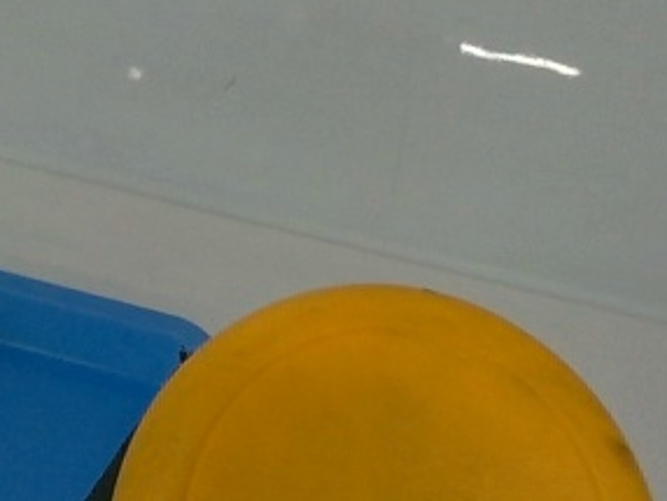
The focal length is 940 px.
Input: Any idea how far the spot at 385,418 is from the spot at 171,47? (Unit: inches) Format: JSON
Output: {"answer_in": 21.6}
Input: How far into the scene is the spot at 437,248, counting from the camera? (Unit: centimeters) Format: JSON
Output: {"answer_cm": 62.2}
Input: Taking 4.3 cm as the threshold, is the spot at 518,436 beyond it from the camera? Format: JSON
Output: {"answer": true}
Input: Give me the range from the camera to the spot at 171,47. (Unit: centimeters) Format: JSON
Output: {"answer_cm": 59.1}
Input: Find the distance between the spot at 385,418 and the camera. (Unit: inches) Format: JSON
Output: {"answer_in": 2.8}
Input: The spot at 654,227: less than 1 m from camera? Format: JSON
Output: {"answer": true}
